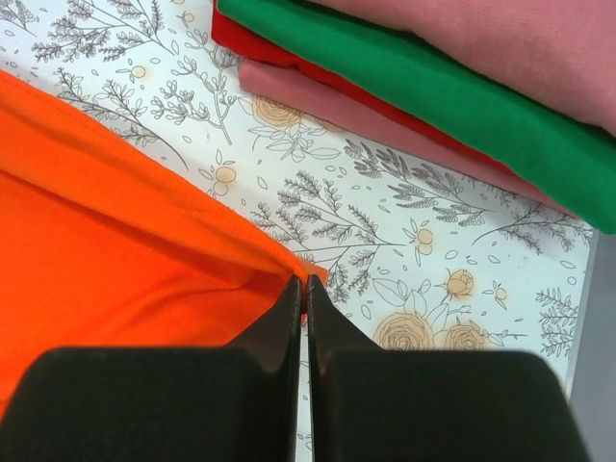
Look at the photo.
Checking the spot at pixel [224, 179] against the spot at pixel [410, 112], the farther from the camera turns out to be the spot at pixel [224, 179].
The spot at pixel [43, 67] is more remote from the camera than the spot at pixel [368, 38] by 5.2 cm.
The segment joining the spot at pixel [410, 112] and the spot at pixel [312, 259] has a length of 10.5 cm.
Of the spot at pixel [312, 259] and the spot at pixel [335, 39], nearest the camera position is the spot at pixel [335, 39].
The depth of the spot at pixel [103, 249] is 22.5 cm.
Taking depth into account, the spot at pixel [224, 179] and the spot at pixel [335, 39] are 10.7 cm apart.
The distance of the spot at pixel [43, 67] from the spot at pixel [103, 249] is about 13.1 cm.
